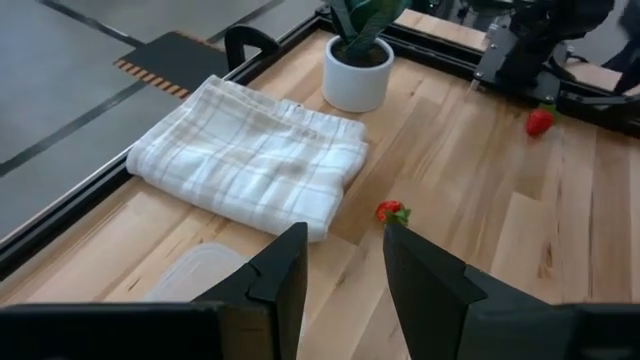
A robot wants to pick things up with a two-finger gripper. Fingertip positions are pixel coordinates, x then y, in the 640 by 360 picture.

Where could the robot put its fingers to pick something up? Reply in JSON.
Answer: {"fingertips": [[518, 118], [552, 135]]}

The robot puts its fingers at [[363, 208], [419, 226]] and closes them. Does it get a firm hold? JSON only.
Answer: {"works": true}

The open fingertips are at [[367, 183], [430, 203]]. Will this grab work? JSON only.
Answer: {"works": false, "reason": "misses"}

